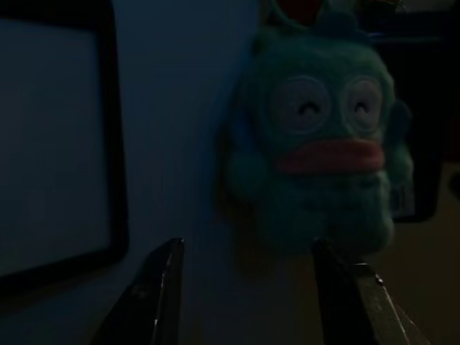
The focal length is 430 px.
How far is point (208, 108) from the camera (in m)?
0.188
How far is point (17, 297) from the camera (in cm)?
15.7
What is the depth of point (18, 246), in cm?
14.6
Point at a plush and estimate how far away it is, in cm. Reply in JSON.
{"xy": [319, 157], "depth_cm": 17.4}
